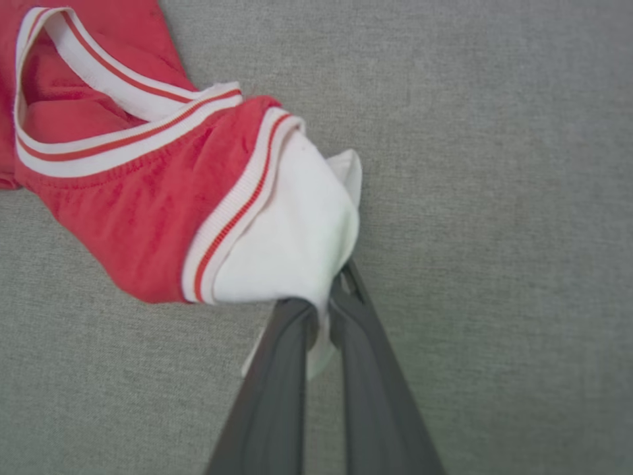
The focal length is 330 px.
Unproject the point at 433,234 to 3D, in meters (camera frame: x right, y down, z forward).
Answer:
(0.055, -0.002, 0.150)

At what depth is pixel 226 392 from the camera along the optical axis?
148 mm

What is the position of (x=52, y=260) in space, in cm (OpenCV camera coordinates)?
(-14.4, 1.3, 17.1)

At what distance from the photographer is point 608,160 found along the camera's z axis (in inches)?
5.93

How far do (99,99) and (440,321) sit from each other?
0.21 metres

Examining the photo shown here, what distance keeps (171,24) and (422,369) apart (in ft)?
0.83

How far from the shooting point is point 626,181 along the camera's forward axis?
14.7cm

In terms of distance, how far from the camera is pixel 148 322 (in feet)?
0.52

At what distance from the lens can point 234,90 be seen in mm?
156

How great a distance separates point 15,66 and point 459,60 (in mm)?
253

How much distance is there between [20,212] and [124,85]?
96 millimetres

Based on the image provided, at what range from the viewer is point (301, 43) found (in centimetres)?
18.8

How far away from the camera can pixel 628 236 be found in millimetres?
141

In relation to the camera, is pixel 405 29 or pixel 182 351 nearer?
pixel 182 351

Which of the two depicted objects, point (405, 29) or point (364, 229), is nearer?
point (364, 229)

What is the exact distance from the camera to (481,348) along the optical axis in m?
0.14

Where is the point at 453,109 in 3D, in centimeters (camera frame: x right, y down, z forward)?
(7.1, -6.7, 16.5)

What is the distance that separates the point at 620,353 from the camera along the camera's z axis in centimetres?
13.2

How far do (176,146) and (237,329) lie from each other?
0.289ft

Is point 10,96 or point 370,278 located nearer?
point 370,278

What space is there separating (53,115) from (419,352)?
0.714 feet
